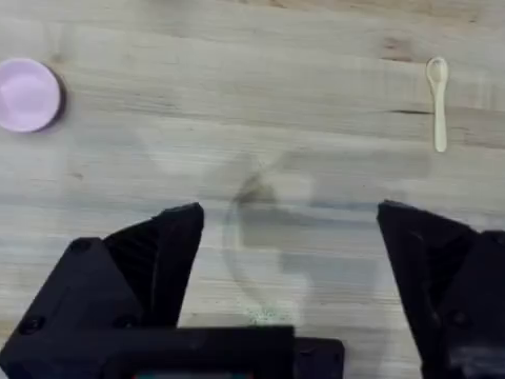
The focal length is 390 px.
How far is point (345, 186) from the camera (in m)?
0.452
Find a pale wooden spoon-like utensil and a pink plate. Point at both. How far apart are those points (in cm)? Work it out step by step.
Pale wooden spoon-like utensil: pixel (436, 67), depth ≈ 45.3 cm
Pink plate: pixel (20, 91), depth ≈ 41.5 cm
Gap in the image plane ≈ 46.5 cm
Depth gap = 45.3 - 41.5 = 3.8 cm
Straight-line distance = √(gap in the image plane² + depth gap²) = √(46.5² + 3.8²) = 46.7 cm
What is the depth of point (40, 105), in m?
0.417
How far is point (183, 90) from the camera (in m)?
0.434
